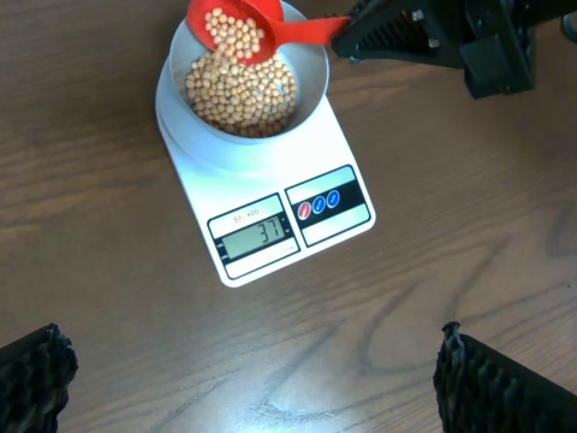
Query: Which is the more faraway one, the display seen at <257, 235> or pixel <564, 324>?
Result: Pixel <564, 324>.
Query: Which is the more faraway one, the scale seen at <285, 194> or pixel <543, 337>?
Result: Pixel <543, 337>.
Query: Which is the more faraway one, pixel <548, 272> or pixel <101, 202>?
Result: Pixel <548, 272>.
